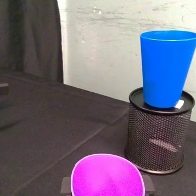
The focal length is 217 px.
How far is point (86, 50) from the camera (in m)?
0.914
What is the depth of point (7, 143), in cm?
37.0
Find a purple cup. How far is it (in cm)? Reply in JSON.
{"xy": [106, 193], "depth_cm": 17.3}
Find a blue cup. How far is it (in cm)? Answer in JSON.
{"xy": [167, 67], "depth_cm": 23.1}
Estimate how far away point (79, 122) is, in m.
0.435
